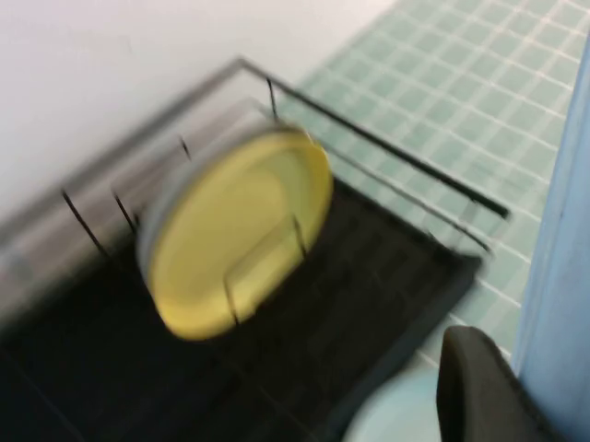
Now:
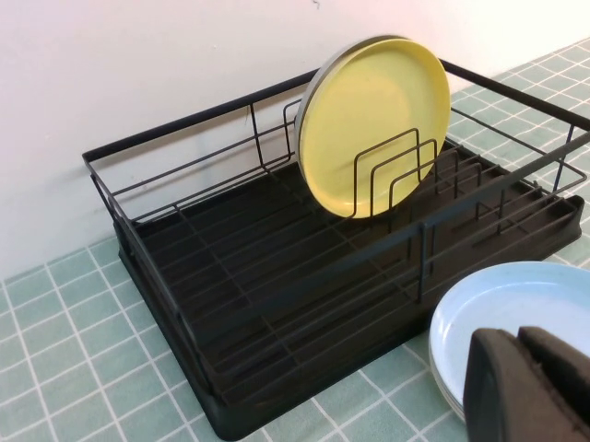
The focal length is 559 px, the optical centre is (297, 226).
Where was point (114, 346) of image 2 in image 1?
out of view
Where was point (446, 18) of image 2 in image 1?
out of view
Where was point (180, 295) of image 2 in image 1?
out of view
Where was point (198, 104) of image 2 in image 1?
out of view
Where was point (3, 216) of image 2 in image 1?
out of view
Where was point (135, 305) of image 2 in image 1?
out of view
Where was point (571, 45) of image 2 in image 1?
out of view
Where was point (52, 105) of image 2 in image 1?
out of view
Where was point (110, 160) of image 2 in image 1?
out of view
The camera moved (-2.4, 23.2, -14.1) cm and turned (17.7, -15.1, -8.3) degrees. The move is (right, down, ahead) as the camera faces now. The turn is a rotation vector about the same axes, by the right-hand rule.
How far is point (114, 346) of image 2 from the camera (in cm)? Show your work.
Match in image 1: out of view, so can't triangulate
Depth ≈ 53.9 cm
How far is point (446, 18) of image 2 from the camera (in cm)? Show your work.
Match in image 1: out of view, so can't triangulate
Depth ≈ 76.9 cm
